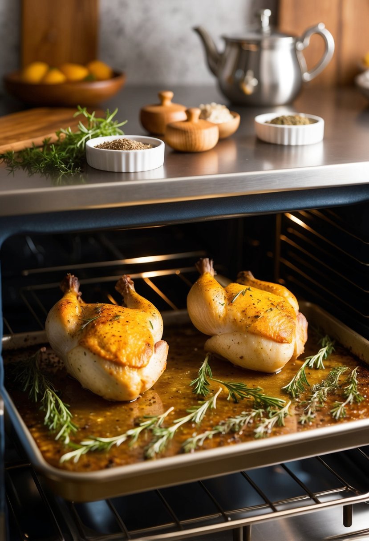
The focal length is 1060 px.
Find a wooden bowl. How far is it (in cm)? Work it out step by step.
Pixel: (63, 90)
Opposite edges: (7, 90), (122, 86)
Size in pixels = sqrt((122 - 7)**2 + (90 - 86)**2) = 115 px
True size ~ 17.6 cm
Distance = focal length * true size / size in pixels = 1060 * 17.6 / 115 = 162.2 cm
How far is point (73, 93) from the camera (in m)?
1.607
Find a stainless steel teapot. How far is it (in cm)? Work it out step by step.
Pixel: (264, 63)
Opposite edges: (210, 69), (332, 54)
Size in pixels = sqrt((332 - 210)**2 + (69 - 54)**2) = 123 px
True size ~ 18.7 cm
Distance = focal length * true size / size in pixels = 1060 * 18.7 / 123 = 161.2 cm
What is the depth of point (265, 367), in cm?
138.8
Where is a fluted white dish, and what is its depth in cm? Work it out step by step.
Pixel: (125, 155)
Opposite edges: (86, 155), (163, 155)
Size in pixels = 163 - 86 = 77 px
True size ~ 9.2 cm
Distance = focal length * true size / size in pixels = 1060 * 9.2 / 77 = 126.6 cm
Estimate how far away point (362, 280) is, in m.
1.491
